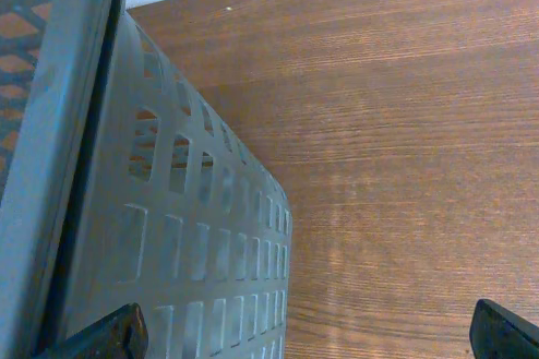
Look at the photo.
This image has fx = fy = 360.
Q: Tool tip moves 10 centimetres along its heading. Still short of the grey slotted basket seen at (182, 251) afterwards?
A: No
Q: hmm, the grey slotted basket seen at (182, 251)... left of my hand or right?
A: From what I can see, left.
